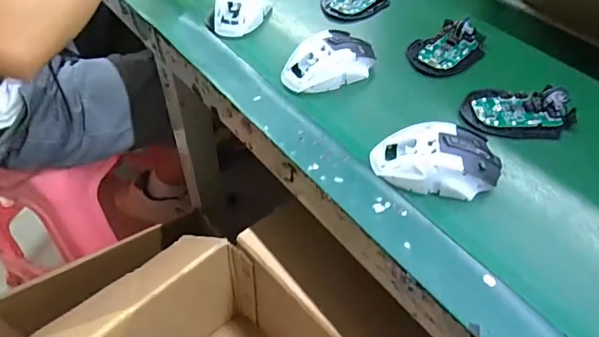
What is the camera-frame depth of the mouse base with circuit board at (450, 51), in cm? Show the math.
Opposite edges: (416, 70), (476, 29)
Actual span across the view ≈ 9.1 cm
Apparent span = √((476 − 416)² + (70 − 29)²) = 73 px
Focal length ≈ 440 px
Distance = focal length × actual span / apparent span = 440 × 9.1 / 73 = 54.8 cm
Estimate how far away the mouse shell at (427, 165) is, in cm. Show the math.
Opposite edges: (371, 150), (501, 169)
Actual span across the view ≈ 12.3 cm
Apparent span = √((501 − 371)² + (169 − 150)²) = 131 px
Distance = focal length × actual span / apparent span = 440 × 12.3 / 131 = 41.3 cm
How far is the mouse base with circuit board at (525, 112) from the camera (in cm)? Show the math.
Opposite edges: (458, 112), (576, 112)
Actual span across the view ≈ 12.5 cm
Apparent span = 576 − 458 = 118 px
Distance = focal length × actual span / apparent span = 440 × 12.5 / 118 = 46.6 cm
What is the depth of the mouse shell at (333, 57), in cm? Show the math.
Opposite edges: (280, 78), (371, 46)
Actual span across the view ≈ 11.1 cm
Apparent span = √((371 − 280)² + (78 − 46)²) = 96 px
Distance = focal length × actual span / apparent span = 440 × 11.1 / 96 = 50.9 cm
